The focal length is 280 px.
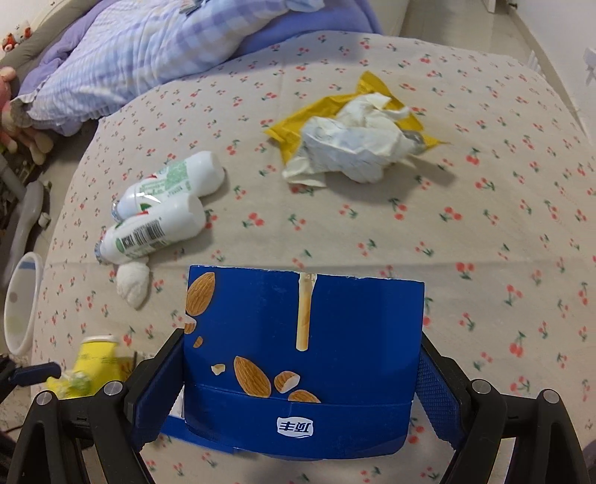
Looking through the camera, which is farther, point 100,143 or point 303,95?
point 100,143

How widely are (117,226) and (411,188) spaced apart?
0.249 metres

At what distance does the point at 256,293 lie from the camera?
0.082 m

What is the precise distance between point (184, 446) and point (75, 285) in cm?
21.9

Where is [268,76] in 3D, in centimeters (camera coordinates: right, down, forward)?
(-3.8, -21.5, 29.1)

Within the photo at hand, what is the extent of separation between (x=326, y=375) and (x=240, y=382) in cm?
2.6

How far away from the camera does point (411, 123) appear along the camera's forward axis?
0.688 feet

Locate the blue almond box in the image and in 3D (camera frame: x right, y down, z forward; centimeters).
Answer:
(304, 357), at (0.1, 3.1, 7.7)

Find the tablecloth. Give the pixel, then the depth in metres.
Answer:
(484, 231), 0.176 metres

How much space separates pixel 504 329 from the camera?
148mm

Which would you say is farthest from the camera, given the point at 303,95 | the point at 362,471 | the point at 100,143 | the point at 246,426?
the point at 100,143

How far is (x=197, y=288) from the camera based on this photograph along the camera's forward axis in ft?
0.279

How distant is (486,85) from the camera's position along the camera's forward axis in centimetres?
23.0

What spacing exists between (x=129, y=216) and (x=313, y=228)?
0.169 metres

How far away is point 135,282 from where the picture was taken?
0.669 feet

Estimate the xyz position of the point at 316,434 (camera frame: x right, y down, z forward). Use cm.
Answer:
(0.5, 5.6, 7.2)

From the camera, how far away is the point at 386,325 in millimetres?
78

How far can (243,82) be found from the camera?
0.984 ft

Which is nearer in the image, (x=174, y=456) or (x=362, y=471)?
(x=362, y=471)
